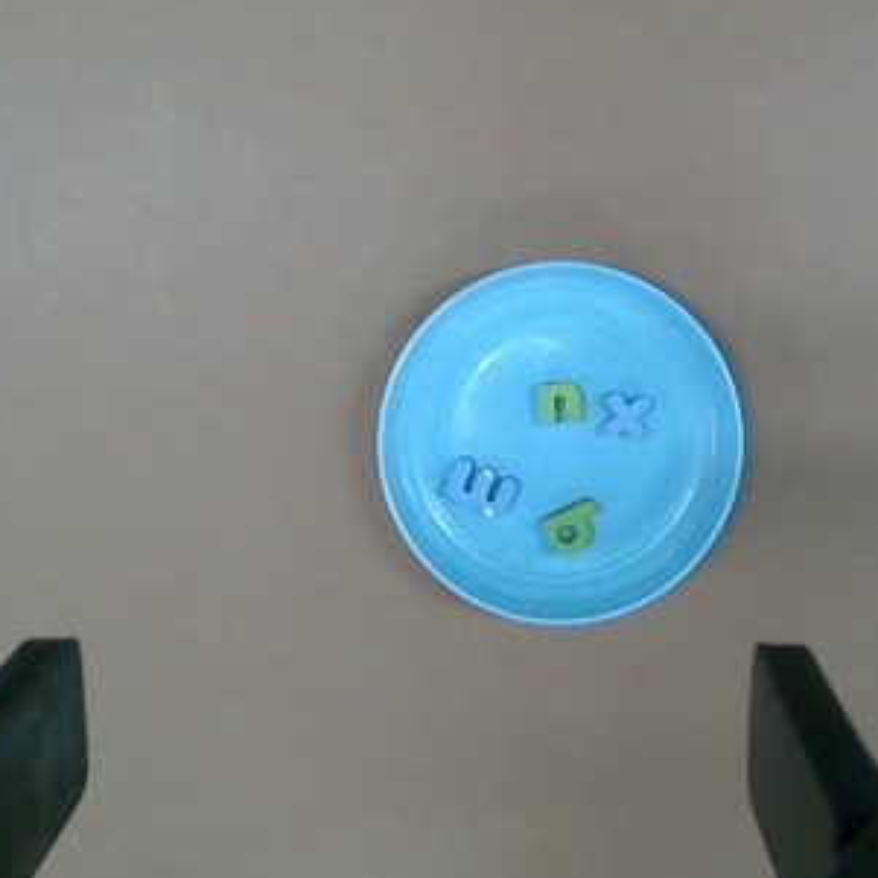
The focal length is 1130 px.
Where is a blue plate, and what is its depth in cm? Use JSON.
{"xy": [558, 444], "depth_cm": 63.8}
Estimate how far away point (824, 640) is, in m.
0.65
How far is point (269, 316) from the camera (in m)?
0.64
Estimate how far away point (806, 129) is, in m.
0.64
